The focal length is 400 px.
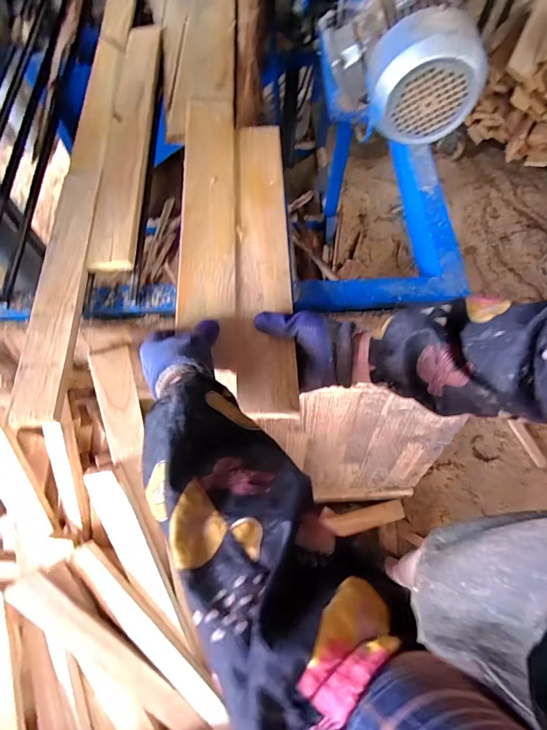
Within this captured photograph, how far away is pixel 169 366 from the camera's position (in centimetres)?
39.0

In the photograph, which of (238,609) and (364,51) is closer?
(238,609)

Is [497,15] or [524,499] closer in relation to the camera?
[524,499]

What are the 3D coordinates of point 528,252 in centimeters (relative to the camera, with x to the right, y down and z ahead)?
(100.5, -44.4, 158.0)

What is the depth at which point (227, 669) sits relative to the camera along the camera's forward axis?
7.53 inches

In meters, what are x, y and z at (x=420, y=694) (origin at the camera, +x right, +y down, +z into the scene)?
(0.057, 0.127, 0.156)

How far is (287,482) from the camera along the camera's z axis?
0.875ft

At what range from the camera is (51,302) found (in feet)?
1.68

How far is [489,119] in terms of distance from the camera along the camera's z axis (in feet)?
5.04

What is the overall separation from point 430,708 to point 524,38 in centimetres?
192.3

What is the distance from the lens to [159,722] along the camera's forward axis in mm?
728

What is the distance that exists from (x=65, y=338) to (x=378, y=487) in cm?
87.8

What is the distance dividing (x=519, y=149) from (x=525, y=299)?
58.6 centimetres

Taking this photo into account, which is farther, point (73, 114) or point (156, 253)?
point (156, 253)

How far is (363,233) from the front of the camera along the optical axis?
1.57m

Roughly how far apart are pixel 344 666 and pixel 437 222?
0.59 meters

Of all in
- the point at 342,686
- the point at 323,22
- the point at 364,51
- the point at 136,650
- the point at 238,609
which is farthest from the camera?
the point at 323,22

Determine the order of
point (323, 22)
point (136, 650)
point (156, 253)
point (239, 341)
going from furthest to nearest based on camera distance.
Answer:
point (156, 253)
point (323, 22)
point (136, 650)
point (239, 341)

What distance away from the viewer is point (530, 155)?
1542 mm

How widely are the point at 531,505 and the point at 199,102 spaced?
135.4 cm

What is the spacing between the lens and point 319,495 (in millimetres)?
1067

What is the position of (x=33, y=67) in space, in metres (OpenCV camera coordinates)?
(-0.564, -0.701, 0.935)

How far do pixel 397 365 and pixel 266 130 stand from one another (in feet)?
1.51
